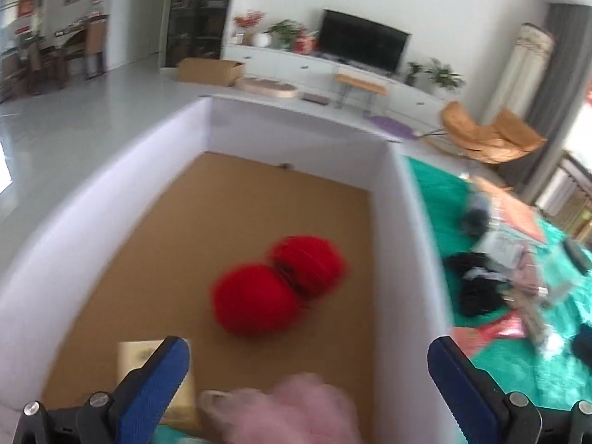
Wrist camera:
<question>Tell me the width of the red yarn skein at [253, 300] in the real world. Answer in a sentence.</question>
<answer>The width across the red yarn skein at [253, 300] works out to 6.0 centimeters.</answer>
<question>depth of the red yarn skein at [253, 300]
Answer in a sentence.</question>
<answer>Measured from the camera, the red yarn skein at [253, 300] is 19.8 centimeters away.</answer>
